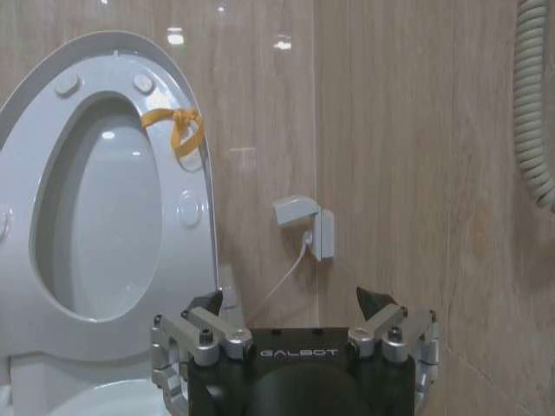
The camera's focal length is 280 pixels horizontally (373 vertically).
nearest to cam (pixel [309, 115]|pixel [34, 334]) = Pixel [34, 334]
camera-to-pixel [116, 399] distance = 42 cm
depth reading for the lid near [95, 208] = 52 cm
